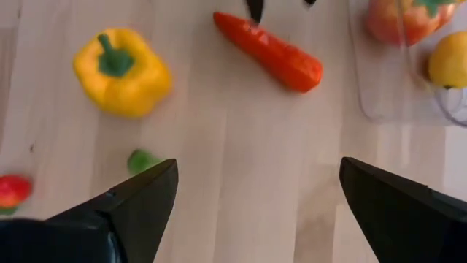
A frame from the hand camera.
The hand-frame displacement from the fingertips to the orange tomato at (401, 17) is 0.168 meters to the right, 0.082 meters up and 0.181 meters forward.
